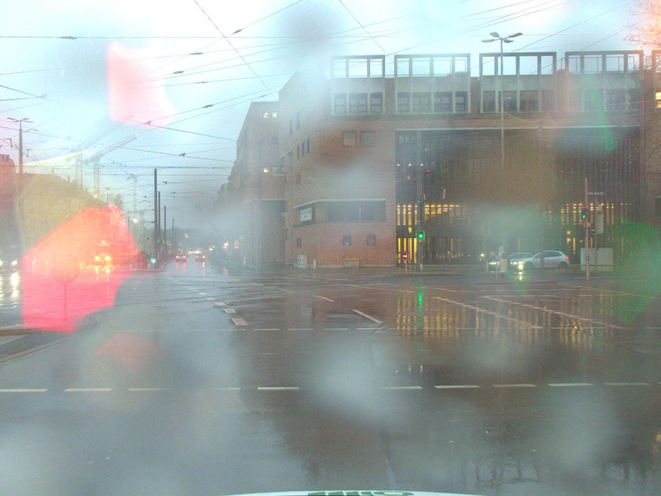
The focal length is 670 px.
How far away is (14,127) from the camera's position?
10114 mm

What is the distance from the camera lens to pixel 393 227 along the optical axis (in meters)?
66.1

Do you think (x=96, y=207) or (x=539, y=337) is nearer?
(x=96, y=207)

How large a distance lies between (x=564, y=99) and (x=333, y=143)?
23474 mm

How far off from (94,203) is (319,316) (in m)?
57.7

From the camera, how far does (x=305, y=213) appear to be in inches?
2864

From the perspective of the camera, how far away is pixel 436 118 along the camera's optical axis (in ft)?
217

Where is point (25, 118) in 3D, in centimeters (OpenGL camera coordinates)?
(-466, 189, -1016)

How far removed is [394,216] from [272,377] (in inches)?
2304

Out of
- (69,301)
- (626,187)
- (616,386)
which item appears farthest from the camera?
(626,187)

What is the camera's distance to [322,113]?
2616 inches

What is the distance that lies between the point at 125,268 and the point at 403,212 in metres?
27.1

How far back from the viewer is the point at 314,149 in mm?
67901

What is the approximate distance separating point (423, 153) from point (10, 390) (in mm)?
60256

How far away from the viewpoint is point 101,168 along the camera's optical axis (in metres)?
10.6

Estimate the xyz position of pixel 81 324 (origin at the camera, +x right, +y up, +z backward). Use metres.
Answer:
(-5.06, -1.48, -13.52)

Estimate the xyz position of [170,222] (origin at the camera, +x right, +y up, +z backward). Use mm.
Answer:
(-13573, 2085, -56494)

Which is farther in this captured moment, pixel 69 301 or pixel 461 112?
pixel 461 112

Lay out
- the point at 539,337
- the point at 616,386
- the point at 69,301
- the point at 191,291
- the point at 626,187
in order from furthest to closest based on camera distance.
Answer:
1. the point at 626,187
2. the point at 191,291
3. the point at 539,337
4. the point at 69,301
5. the point at 616,386

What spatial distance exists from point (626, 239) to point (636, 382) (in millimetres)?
61803

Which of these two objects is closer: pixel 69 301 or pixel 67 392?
pixel 67 392

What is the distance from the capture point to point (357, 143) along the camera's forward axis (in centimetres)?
6625

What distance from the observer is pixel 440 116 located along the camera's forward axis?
217 ft
